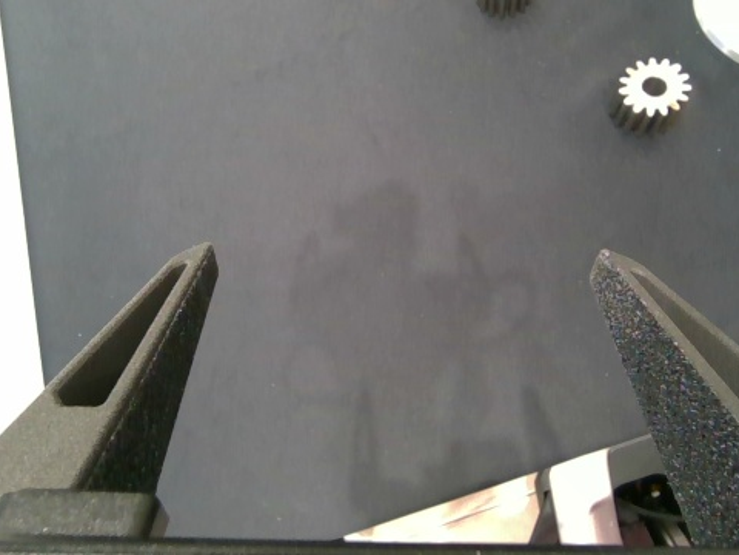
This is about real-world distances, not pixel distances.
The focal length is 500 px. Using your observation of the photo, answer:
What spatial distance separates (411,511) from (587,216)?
21.6 centimetres

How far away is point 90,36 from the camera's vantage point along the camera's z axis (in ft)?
1.437

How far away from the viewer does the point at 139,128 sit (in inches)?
15.90

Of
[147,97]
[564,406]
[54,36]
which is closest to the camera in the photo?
[564,406]

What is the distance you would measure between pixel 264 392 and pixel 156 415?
25.4 centimetres

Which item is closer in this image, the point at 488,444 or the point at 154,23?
the point at 488,444

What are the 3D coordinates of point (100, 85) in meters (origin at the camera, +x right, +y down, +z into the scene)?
(-0.230, -0.164, 0.422)

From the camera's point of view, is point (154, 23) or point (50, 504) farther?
point (154, 23)

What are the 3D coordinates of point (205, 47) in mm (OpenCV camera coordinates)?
(-137, -193, 414)

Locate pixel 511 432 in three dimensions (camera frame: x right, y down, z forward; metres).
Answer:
(0.086, 0.093, 0.302)

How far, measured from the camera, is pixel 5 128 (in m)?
0.428

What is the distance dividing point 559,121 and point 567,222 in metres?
0.074

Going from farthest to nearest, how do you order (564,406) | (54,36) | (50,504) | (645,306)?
(54,36)
(564,406)
(645,306)
(50,504)

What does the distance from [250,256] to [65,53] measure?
27.3cm

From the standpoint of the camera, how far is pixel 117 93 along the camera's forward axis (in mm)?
417

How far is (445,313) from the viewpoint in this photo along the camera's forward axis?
0.326 meters

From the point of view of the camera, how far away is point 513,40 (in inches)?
14.43

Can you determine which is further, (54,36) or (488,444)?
(54,36)

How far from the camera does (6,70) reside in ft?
1.461

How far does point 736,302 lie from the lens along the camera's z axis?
29.9cm

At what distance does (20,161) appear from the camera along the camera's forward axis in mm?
417

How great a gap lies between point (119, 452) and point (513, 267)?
28.7cm
